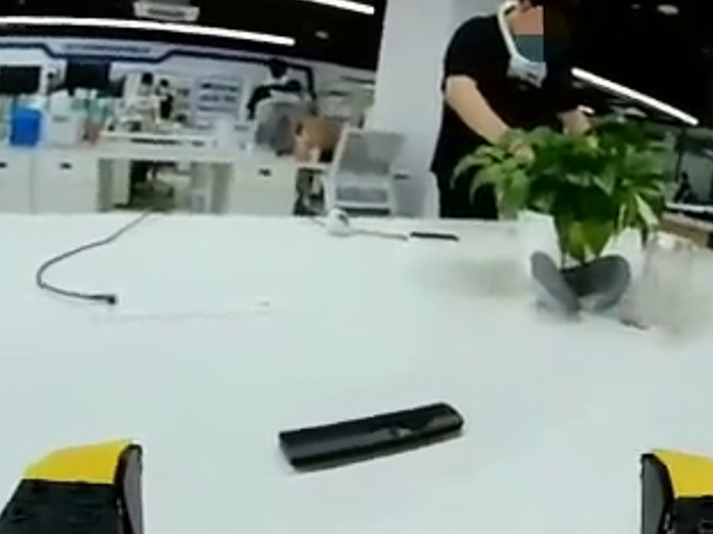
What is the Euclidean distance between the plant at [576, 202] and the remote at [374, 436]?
About 549 millimetres
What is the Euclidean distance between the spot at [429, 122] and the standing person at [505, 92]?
About 1775 millimetres
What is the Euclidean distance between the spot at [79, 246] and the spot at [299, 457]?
About 645 millimetres
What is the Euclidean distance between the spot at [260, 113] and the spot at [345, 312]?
About 3113 millimetres
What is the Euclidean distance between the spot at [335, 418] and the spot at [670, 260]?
About 548 millimetres
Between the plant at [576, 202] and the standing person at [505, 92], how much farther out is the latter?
About 783 millimetres
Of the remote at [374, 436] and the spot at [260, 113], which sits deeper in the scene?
The spot at [260, 113]
